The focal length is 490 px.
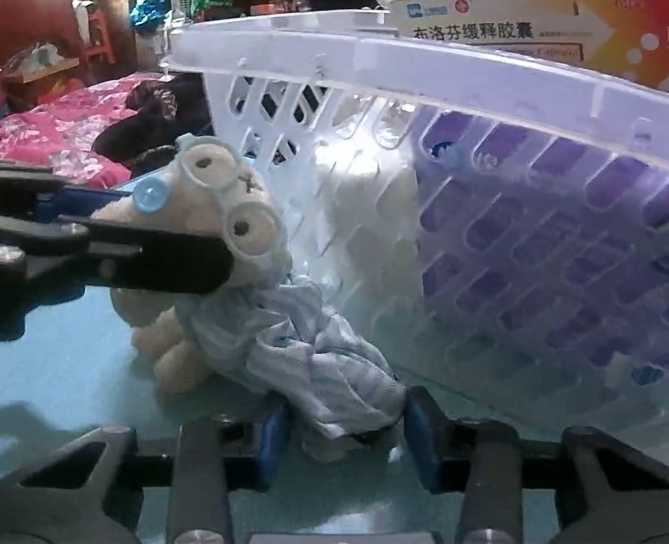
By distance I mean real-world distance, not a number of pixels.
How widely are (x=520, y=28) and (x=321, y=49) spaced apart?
9.5 centimetres

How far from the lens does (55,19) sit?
234.8 cm

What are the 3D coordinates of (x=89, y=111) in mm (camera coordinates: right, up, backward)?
(-890, 583, -1560)

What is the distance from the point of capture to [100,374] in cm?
19.2

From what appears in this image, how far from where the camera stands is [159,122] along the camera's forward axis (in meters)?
1.162

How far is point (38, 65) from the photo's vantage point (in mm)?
2183

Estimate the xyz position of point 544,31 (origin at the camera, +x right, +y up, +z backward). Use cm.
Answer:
(8.9, 10.3, -17.7)

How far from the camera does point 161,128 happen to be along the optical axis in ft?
3.767

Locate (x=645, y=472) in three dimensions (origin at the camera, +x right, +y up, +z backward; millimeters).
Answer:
(53, -35, -67)

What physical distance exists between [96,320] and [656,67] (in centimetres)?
28.4

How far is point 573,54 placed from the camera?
176 mm

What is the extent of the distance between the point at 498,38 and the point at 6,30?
298.0cm

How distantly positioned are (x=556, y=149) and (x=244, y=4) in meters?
3.102

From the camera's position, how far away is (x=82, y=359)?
0.200m

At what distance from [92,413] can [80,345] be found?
1.91 inches

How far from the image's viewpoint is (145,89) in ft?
4.953

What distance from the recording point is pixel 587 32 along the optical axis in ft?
0.556
